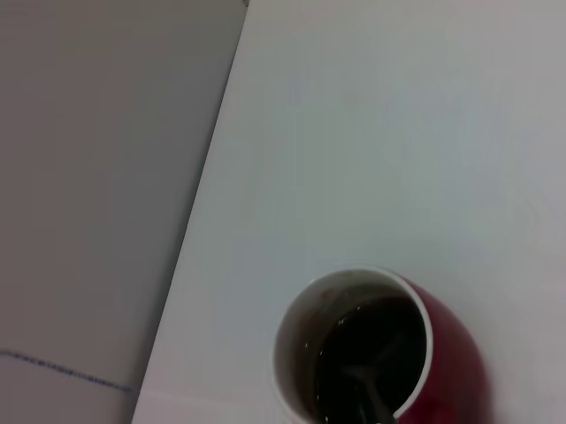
Please determine whether pixel <75, 105> is closer to the camera than pixel <505, 270>.
A. Yes
B. No
=> B
Distance, pixel <516, 238> to pixel <113, 262>?
A. 128 millimeters
B. 61 millimeters
C. 272 millimeters
D. 29 millimeters
=> C
How far does pixel <393, 276> lie from the point of view of this shot?
A. 119 millimeters
B. 59 millimeters
C. 241 millimeters
D. 489 millimeters
=> C
